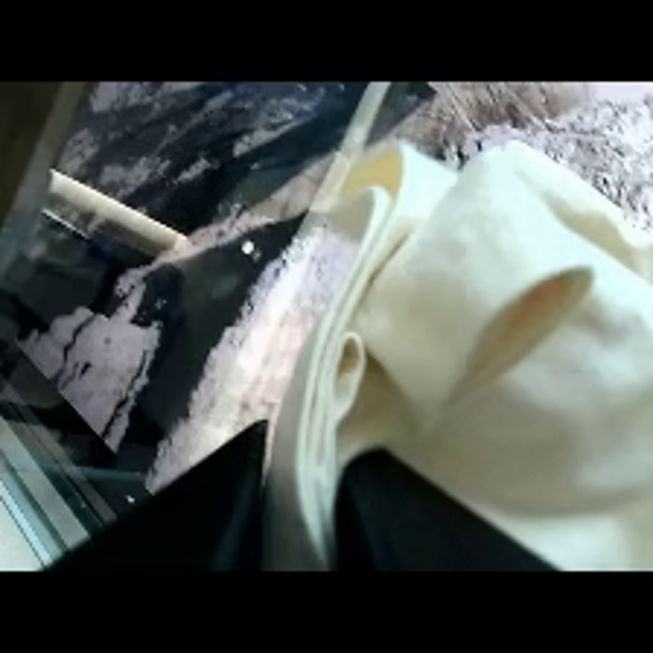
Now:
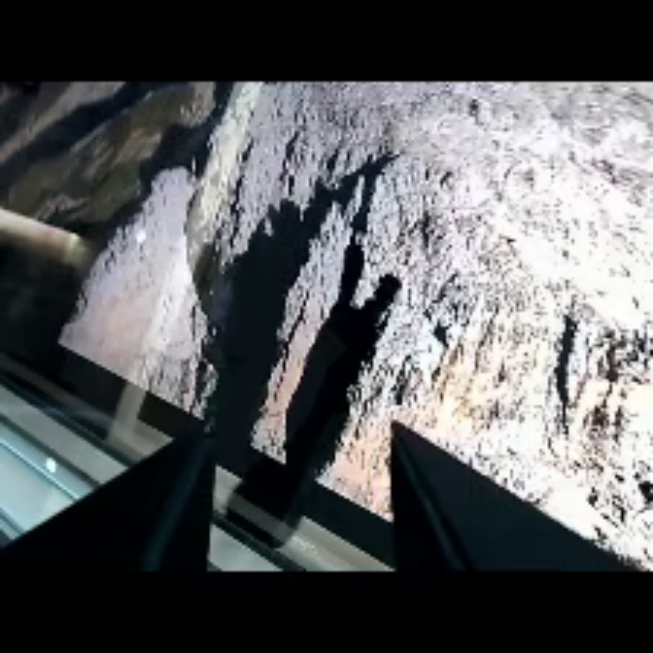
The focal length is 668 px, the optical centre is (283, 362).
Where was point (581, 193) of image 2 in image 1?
out of view
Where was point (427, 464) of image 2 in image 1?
on the gripper
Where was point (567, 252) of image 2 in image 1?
out of view
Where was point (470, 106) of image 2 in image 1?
out of view
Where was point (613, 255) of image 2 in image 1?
out of view
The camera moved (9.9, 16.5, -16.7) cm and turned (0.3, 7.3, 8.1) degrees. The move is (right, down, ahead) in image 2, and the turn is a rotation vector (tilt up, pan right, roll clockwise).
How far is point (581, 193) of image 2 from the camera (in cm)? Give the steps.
Same point in image 1: out of view, so can't triangulate
Depth by eye ≈ 37.6 cm
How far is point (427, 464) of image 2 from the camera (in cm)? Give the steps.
Same point in image 1: it moves with the camera, so can't triangulate
Depth by eye ≈ 13.8 cm
